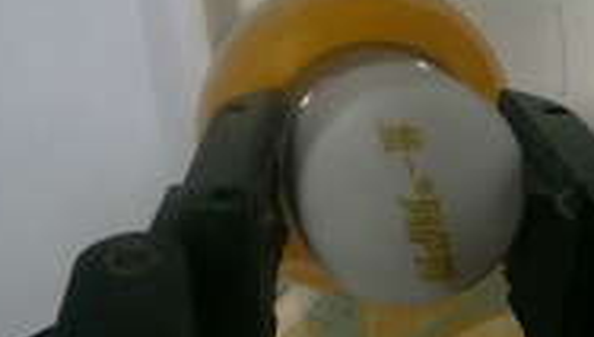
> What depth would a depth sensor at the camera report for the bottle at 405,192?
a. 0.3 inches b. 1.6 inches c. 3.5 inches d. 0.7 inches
c. 3.5 inches
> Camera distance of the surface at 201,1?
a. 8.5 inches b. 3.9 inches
a. 8.5 inches
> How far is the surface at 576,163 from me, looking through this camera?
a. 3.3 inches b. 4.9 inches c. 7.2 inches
a. 3.3 inches
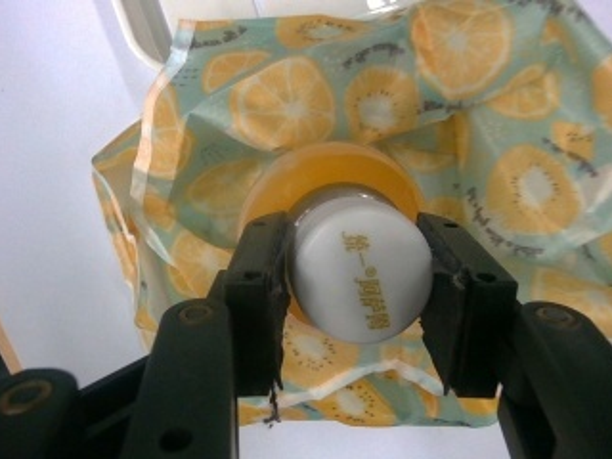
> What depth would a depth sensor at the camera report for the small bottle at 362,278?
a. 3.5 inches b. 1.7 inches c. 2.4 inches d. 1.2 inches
a. 3.5 inches
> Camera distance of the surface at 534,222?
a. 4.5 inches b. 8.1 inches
b. 8.1 inches
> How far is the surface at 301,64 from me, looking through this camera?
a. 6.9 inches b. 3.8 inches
a. 6.9 inches
